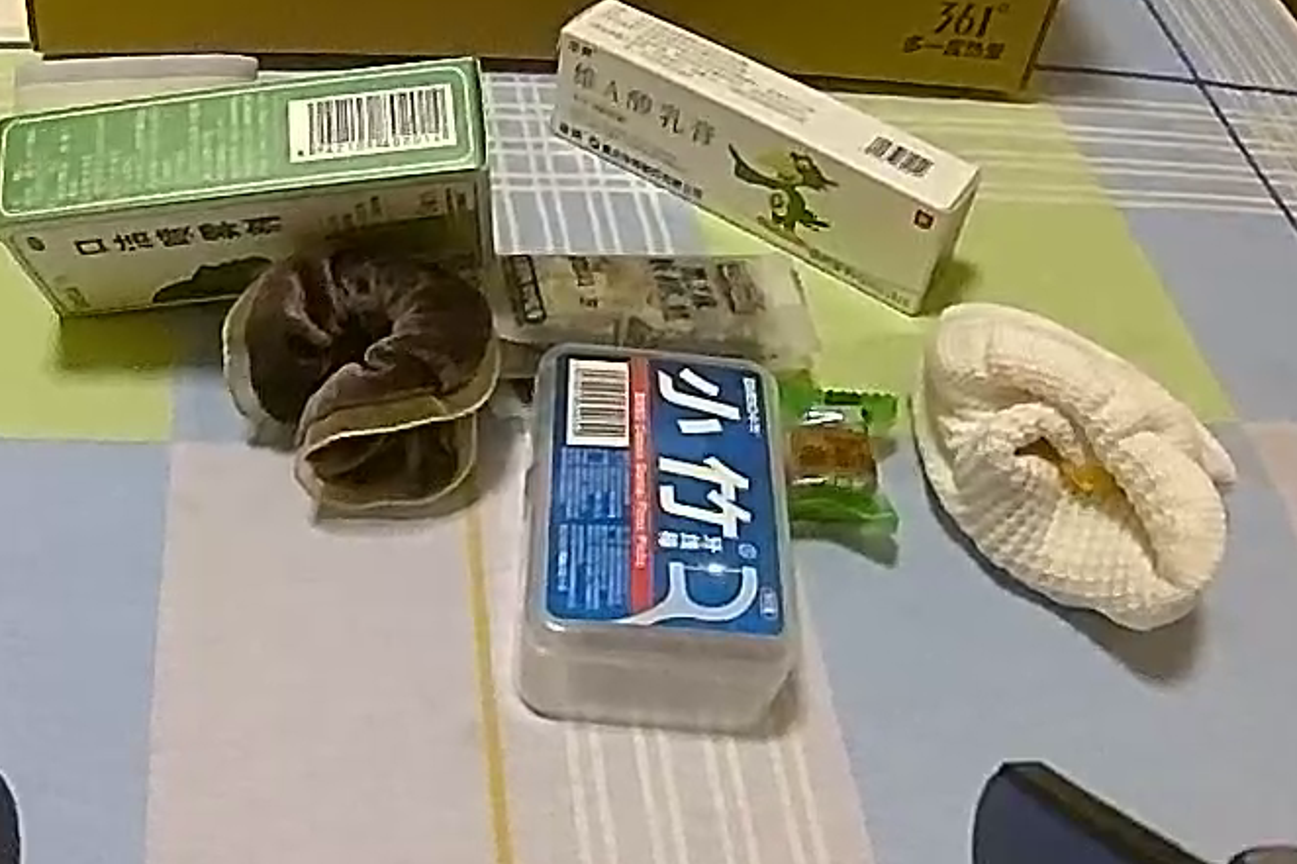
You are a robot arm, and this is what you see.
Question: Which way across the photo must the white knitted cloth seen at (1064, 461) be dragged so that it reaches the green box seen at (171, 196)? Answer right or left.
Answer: Left

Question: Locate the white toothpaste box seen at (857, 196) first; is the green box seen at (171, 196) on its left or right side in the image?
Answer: Left

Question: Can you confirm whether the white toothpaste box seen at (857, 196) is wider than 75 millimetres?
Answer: No

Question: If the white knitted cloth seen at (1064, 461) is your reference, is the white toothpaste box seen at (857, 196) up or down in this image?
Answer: Up

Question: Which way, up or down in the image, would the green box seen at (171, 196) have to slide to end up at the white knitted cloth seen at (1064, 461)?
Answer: Down

